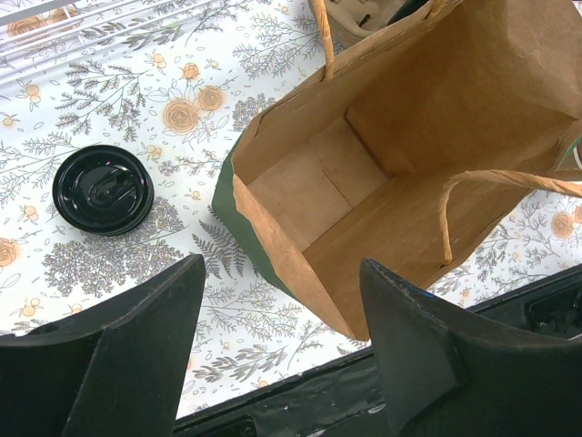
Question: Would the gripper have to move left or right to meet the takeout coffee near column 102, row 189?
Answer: In this image, the takeout coffee near column 102, row 189 sits on the gripper's left.

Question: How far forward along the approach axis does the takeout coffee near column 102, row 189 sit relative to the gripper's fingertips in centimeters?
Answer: Counting only the direction the gripper points, the takeout coffee near column 102, row 189 is ahead of the jaw tips by 17.5 cm.

